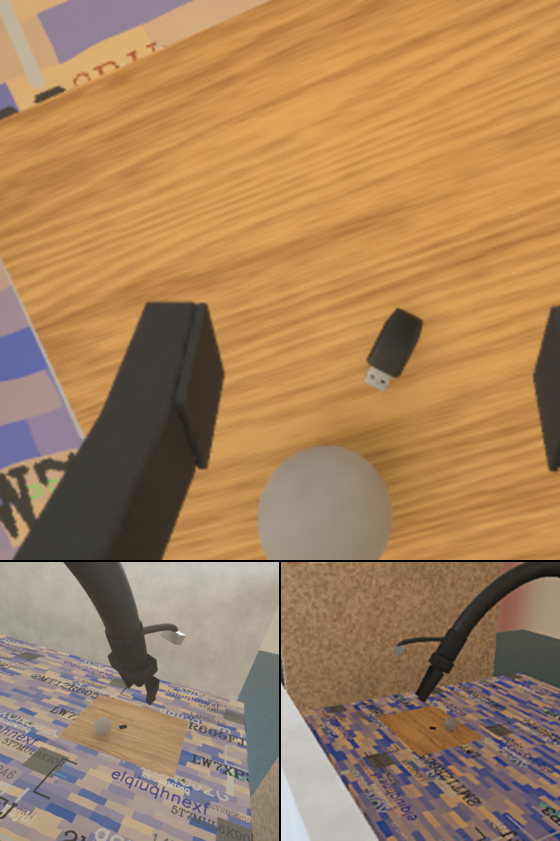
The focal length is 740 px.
### Please report the distance between the lens and the plug at (392, 349).
Roughly 23.7cm.

### How much larger is the depth of pixel (328, 429) than that of pixel (484, 93)?
Pixel (328, 429) is farther by 4.9cm.

### Depth estimate for the ball at (324, 518), please.
It's about 22.3cm away.

